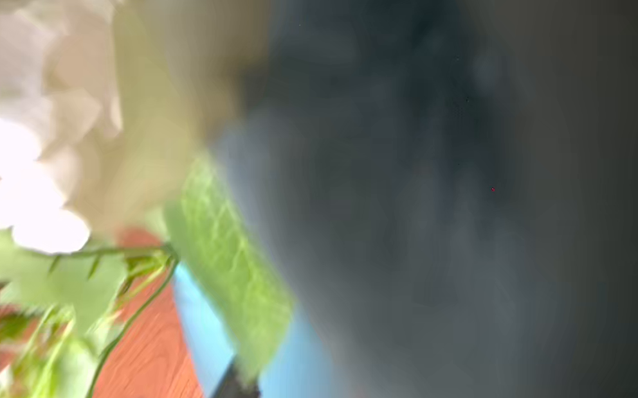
Report the depth value at the spot at (123, 288). In inches, please. Answer in JSON. Answer: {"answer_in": 6.8}
Report the depth value at the spot at (26, 285). In inches, please. Answer in JSON. Answer: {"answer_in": 5.7}
Report the depth value at the spot at (438, 373). In inches, please. Answer in JSON. Answer: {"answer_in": 3.5}
Report the depth value at the spot at (9, 287). In inches, please. Answer in JSON. Answer: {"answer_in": 5.6}
Report the depth value at the spot at (4, 328). In inches, please. Answer in JSON. Answer: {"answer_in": 5.9}
Report the depth value at the spot at (124, 389). In inches, please. Answer in JSON. Answer: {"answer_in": 15.3}
the depth at the spot at (246, 381) (inches)? Answer in JSON. Answer: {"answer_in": 3.4}
What is the distance between the spot at (9, 287) and the spot at (123, 288), measured point to point (inches)? Answer in JSON. Answer: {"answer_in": 1.5}
